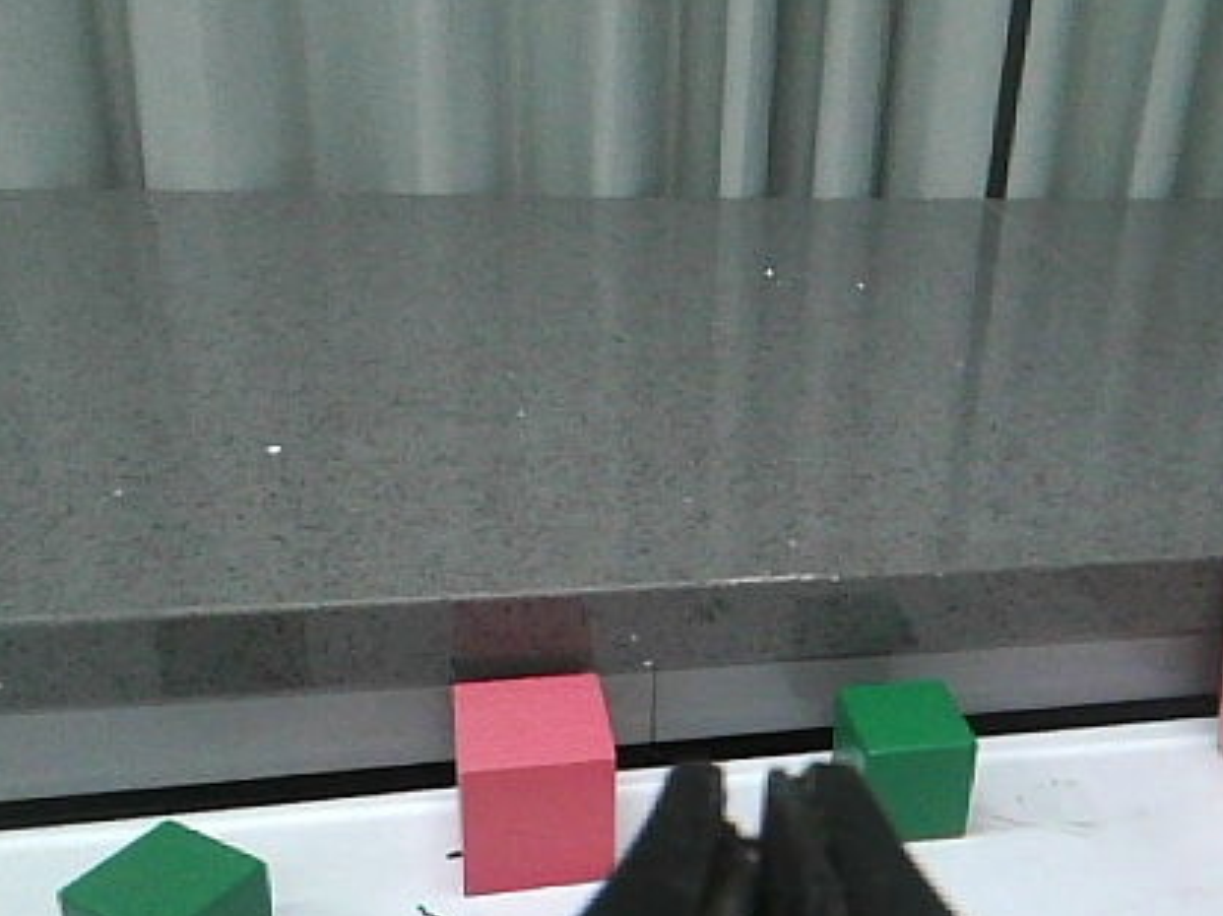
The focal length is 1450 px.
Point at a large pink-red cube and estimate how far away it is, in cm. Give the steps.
Pixel: (536, 734)
Endpoints: (530, 677), (543, 883)
Size in the image = √((543 - 530)² + (883 - 677)²) = 206 px
True size ≈ 8.2 cm
Depth = focal length · true size / size in the image = 1450 · 8.2 / 206 = 57.7 cm
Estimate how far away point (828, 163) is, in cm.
120.3
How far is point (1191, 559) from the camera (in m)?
0.654
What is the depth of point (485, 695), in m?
0.583
